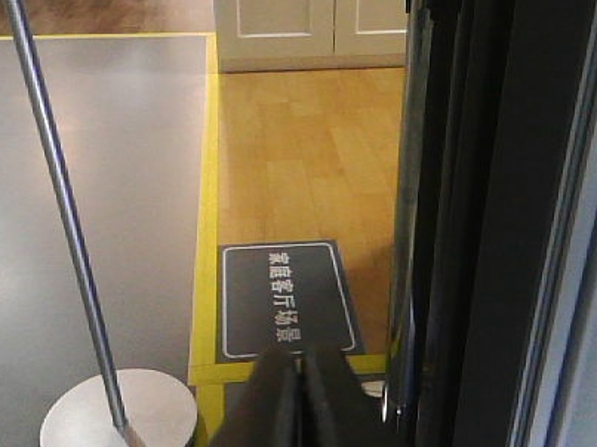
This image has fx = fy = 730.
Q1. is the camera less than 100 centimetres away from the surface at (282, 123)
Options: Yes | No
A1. No

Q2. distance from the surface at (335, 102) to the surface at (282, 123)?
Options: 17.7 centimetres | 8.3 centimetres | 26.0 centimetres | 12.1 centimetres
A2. 26.0 centimetres

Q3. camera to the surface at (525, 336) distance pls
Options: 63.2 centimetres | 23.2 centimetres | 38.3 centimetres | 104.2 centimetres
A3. 38.3 centimetres

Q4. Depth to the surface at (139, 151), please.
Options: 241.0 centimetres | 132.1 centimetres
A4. 241.0 centimetres

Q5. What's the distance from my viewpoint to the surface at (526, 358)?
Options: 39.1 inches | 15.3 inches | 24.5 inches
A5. 15.3 inches

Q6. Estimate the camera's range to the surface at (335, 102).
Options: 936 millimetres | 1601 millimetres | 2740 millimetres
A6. 2740 millimetres

